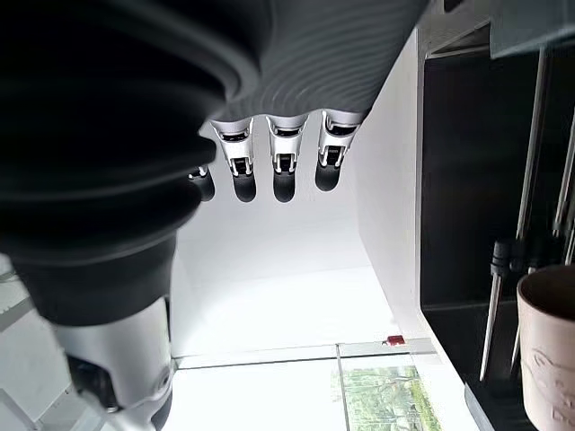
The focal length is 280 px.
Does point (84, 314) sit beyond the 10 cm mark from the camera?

No.

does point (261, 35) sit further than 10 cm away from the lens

No.

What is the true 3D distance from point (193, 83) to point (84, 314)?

Point (193, 83) and point (84, 314) are 5.4 cm apart.

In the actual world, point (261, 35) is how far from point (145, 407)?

The Euclidean distance from point (261, 35) to point (145, 407) measures 9.9 cm.

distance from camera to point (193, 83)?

Along the camera's viewing axis, point (193, 83) is 6.2 cm out.

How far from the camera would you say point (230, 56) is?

Point (230, 56) appears at a camera distance of 6.7 cm.

